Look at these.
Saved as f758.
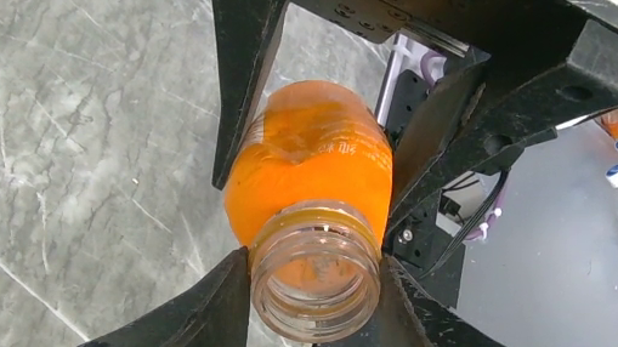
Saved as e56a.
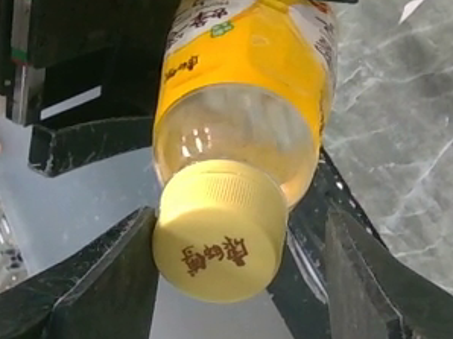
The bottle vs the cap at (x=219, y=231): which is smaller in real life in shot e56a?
cap
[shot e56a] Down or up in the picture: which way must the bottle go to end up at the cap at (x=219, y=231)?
down
